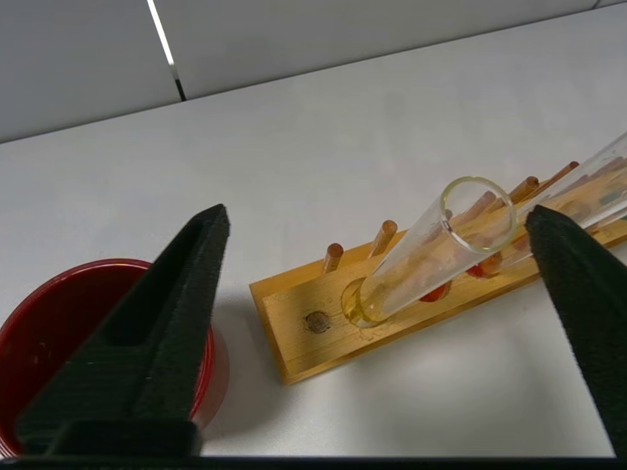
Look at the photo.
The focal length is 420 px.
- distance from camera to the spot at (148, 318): 8 cm
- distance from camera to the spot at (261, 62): 32 cm
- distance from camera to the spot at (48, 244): 28 cm
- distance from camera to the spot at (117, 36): 26 cm
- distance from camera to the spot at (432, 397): 25 cm
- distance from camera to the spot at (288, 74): 34 cm
